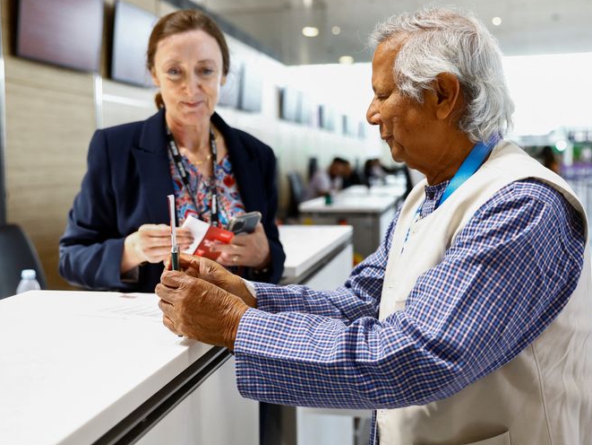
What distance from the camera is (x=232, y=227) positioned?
70.5 inches

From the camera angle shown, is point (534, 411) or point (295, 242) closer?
point (534, 411)

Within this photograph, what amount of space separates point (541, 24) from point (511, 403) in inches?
378

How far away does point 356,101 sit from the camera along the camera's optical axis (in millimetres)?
10576

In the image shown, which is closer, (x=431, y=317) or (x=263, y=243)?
(x=431, y=317)

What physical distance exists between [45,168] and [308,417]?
2616 mm

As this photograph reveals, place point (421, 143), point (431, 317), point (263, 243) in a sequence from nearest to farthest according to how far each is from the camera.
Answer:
point (431, 317)
point (421, 143)
point (263, 243)

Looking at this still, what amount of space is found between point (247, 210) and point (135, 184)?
1.18ft

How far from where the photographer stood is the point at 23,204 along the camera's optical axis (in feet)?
12.7

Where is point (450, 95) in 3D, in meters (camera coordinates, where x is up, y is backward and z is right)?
(0.23, -1.16, 0.27)

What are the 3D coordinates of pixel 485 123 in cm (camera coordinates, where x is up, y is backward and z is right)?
(18, -119, 35)

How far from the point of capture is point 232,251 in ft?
6.26

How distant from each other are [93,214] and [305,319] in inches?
40.1

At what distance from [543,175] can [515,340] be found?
0.27 m

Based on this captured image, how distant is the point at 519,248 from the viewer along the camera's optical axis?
3.22 feet

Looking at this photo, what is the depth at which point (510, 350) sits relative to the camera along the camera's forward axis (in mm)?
1044

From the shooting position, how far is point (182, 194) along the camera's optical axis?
1975 mm

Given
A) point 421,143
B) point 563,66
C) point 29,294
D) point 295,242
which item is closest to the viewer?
point 421,143

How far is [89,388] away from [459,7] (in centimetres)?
98

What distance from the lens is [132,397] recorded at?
919mm

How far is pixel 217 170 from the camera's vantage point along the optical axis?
6.79 ft

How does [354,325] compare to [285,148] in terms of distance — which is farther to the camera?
[285,148]

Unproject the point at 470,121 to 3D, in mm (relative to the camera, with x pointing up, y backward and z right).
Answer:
(182, -1181, 316)
